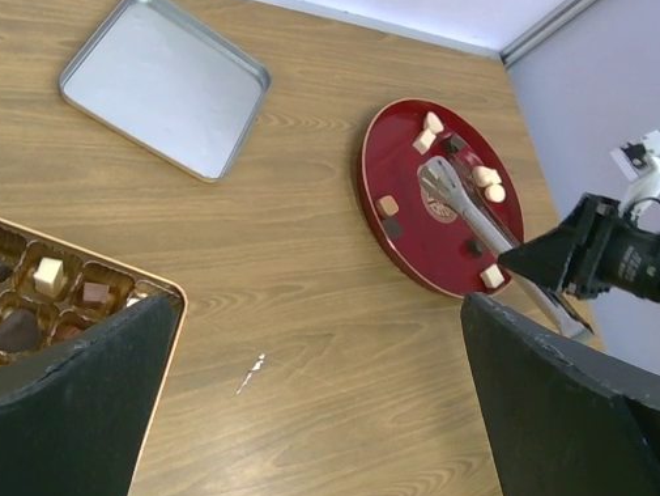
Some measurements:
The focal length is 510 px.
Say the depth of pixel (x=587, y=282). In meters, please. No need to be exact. Somewhere near 0.47 meters.
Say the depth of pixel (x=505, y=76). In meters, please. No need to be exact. Somewhere near 0.97 meters.
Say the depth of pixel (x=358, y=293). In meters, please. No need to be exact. Somewhere near 0.61 meters.
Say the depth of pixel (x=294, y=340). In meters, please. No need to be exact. Somewhere near 0.54 meters.
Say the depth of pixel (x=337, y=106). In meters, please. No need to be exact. Somewhere near 0.69 meters.
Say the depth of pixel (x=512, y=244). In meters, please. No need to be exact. Somewhere near 0.56 meters.
